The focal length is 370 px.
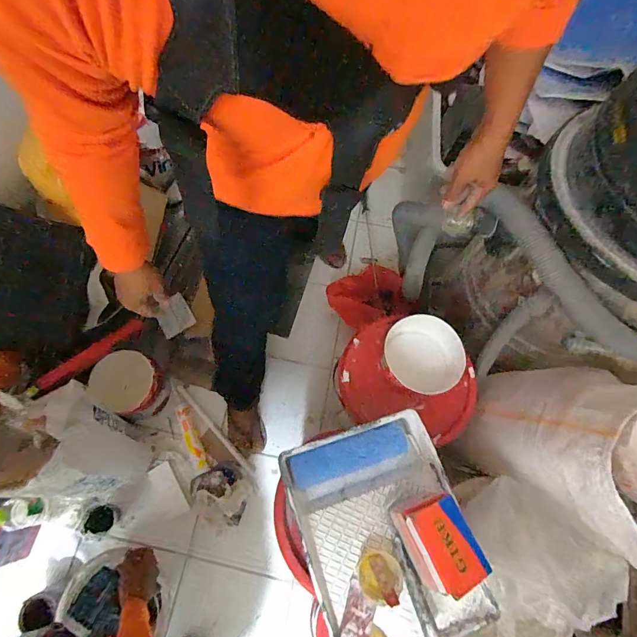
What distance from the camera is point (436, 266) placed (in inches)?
42.59

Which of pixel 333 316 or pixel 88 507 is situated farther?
pixel 333 316

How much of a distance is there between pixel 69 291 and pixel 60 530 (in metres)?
0.636

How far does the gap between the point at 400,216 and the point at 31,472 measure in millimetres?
1040

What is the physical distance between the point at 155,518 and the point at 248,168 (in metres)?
0.989

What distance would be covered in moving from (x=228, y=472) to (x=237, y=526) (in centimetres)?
14.1

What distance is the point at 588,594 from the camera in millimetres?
614

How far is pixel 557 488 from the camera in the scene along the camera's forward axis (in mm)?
704

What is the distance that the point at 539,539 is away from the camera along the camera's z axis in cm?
69.2

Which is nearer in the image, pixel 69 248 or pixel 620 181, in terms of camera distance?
pixel 620 181

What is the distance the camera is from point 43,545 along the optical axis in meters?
0.929

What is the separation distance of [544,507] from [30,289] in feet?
3.737

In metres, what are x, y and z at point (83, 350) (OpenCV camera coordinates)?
(-0.559, 0.075, 0.846)

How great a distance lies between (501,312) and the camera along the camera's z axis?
824 millimetres

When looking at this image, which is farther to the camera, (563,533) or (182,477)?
(182,477)

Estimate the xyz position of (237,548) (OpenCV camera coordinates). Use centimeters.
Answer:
(-22.0, 61.8, 99.8)

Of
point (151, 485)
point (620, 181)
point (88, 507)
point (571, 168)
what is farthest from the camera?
point (151, 485)

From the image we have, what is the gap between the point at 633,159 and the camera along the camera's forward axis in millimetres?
560

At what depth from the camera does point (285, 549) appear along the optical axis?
676mm

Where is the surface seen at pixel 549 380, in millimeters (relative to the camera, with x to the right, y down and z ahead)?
(449, 121, 770)

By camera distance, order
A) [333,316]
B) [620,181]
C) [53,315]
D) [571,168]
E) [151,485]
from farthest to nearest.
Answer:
1. [333,316]
2. [151,485]
3. [53,315]
4. [571,168]
5. [620,181]

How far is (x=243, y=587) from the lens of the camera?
968 millimetres

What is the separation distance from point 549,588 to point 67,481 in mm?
877
